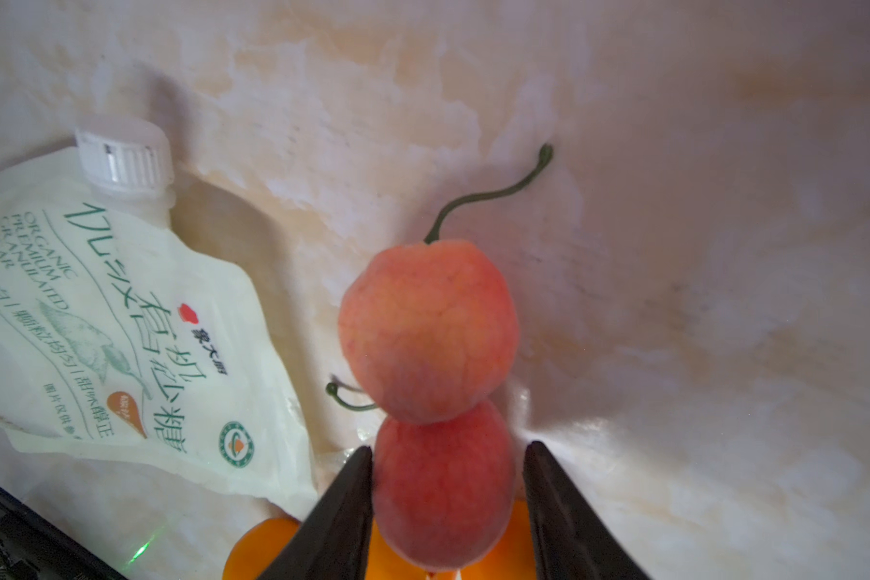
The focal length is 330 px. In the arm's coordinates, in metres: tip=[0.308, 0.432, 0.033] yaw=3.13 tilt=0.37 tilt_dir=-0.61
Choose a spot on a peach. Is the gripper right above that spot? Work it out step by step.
Peach: at (444, 476)
Spot straight below the gripper: (445, 461)
Offset right in the picture ≈ 0.005 m
Offset up in the picture ≈ 0.011 m, ignoring height (the point only appears below the landing spot because of the viewpoint)
Picture right, in the arm's axes = (cos(yaw), sin(yaw)) = (cos(3.13), sin(3.13)) = (-1.000, 0.012)
Picture up, in the arm's axes = (-sin(yaw), cos(yaw)) = (-0.012, -1.000)
Move = offset right × picture right + offset up × picture up = 0.005 × (-1.000, 0.012) + 0.011 × (-0.012, -1.000) = (-0.005, -0.011) m
Target = tip + move = (0.308, 0.432) + (-0.005, -0.011) = (0.303, 0.421) m
Length of the move = √((-0.005)² + (-0.011)²) = 0.012 m
Lined up (within 0.02 m)? 0.012 < 0.02, so yes
